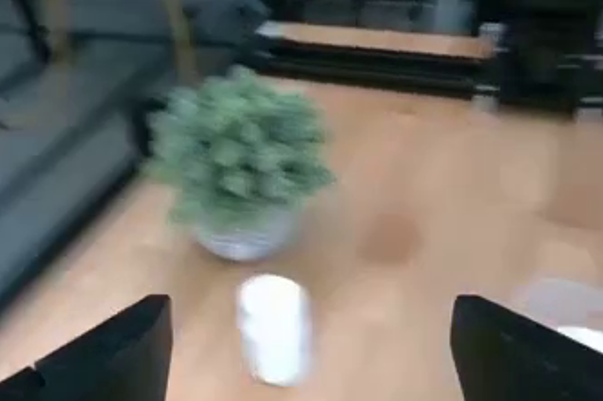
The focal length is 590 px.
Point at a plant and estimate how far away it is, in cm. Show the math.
Location: (237, 130)
Edge pixels: (163, 180), (316, 113)
Span in pixels = √((316 − 163)² + (180 − 113)²) = 167 px
Real span ≈ 13.6 cm
Depth = focal length × real span / span in pixels = 590 × 13.6 / 167 = 48.0 cm
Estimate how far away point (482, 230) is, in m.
0.524
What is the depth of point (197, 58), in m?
3.342
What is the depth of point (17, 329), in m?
0.480
